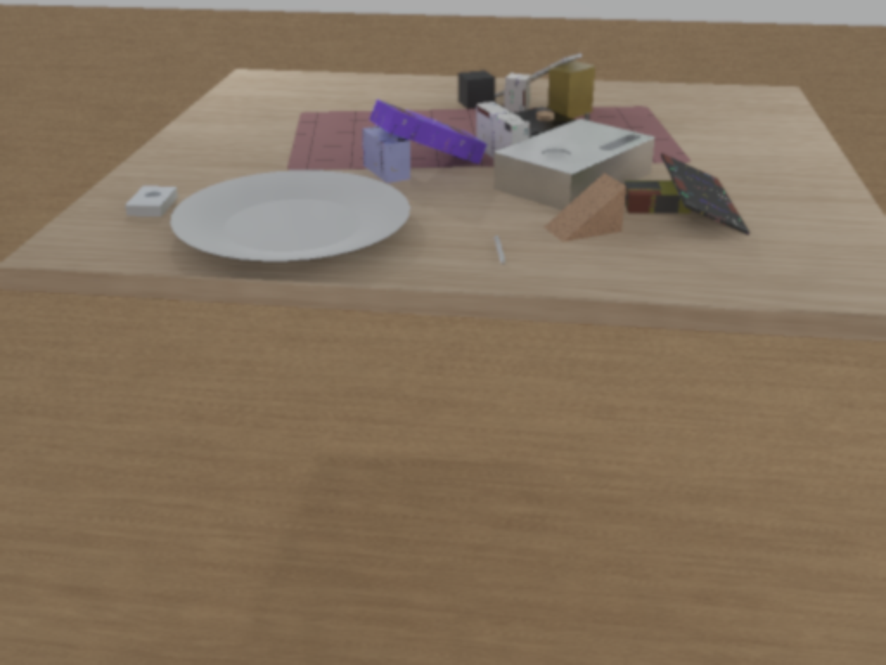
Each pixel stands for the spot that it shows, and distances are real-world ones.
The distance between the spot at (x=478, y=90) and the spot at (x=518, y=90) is 7.0 cm.
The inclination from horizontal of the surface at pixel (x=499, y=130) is 89 degrees.
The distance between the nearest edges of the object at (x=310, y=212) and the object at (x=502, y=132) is 18.8 cm.
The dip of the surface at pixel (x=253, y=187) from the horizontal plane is 17 degrees.
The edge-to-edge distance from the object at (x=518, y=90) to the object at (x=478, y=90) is 2.6 cm.
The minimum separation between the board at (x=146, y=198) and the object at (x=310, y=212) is 2.9 cm.
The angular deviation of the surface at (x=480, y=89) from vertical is 1 degree.
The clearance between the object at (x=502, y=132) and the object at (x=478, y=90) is 17.3 cm.
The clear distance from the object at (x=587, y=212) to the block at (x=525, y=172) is 2.7 cm.
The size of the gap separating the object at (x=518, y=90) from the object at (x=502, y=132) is 14.5 cm.
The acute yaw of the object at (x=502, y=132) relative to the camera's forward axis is 24 degrees.
